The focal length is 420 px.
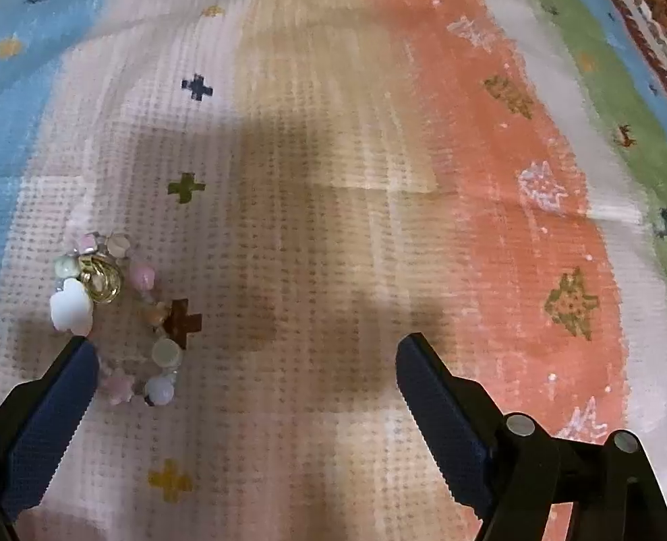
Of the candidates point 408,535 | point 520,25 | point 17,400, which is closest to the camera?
point 17,400

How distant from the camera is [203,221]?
0.528 feet

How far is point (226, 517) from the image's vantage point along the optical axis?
0.409 ft

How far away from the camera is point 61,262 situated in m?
0.14

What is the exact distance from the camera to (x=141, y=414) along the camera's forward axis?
5.15 inches

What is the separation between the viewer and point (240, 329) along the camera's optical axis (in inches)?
5.88

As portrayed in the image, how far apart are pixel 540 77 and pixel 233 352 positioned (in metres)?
0.29

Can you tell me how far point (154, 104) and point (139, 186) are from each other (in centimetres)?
4.6

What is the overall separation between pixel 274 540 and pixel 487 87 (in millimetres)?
266

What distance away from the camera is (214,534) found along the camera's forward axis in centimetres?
12.1

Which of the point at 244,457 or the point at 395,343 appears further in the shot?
the point at 395,343

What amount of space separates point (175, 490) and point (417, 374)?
9.1 cm

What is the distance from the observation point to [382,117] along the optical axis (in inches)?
7.95

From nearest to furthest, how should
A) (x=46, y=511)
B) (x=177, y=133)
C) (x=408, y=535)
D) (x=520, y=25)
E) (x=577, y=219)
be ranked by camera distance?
1. (x=46, y=511)
2. (x=408, y=535)
3. (x=177, y=133)
4. (x=577, y=219)
5. (x=520, y=25)

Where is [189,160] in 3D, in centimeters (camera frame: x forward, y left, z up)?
(16.9, 6.2, 4.8)

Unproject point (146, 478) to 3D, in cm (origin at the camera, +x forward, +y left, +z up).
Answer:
(12.3, 6.2, -7.6)

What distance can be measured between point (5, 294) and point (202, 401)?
0.10 metres

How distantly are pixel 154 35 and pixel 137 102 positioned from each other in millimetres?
53

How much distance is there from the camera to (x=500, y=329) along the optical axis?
176mm

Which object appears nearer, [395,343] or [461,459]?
[461,459]

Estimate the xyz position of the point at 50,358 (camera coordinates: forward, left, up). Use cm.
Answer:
(12.9, 10.5, -3.6)

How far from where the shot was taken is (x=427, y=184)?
192 millimetres

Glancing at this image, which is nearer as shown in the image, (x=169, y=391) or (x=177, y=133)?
(x=169, y=391)
